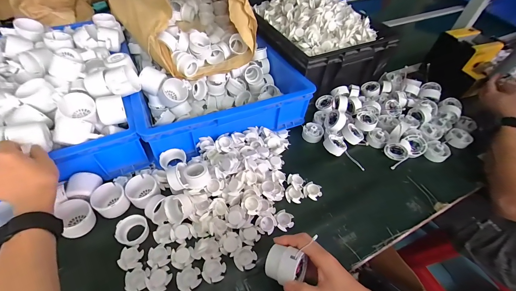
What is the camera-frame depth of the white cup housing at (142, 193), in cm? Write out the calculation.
Edge pixels: (130, 201), (154, 178)
Real span parallel to the image plane ≈ 7.0 cm
Span in the image = sqrt((154 - 130)^2 + (201 - 178)^2) = 33 px
Focal length ≈ 230 px
Depth = focal length * real span / span in the image = 230 * 7.0 / 33 = 48.8 cm
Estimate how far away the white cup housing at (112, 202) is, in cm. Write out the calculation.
Edge pixels: (91, 206), (124, 189)
Real span parallel to the image plane ≈ 7.4 cm
Span in the image = sqrt((124 - 91)^2 + (206 - 189)^2) = 37 px
Depth = focal length * real span / span in the image = 230 * 7.4 / 37 = 46.0 cm
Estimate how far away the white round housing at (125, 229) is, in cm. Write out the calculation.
Edge pixels: (115, 230), (149, 230)
Real span parallel to the image plane ≈ 6.4 cm
Span in the image = 149 - 115 = 34 px
Depth = focal length * real span / span in the image = 230 * 6.4 / 34 = 43.3 cm
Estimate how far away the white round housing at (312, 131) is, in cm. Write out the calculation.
Edge pixels: (301, 132), (324, 132)
Real span parallel to the image plane ≈ 6.0 cm
Span in the image = 324 - 301 = 23 px
Depth = focal length * real span / span in the image = 230 * 6.0 / 23 = 60.0 cm
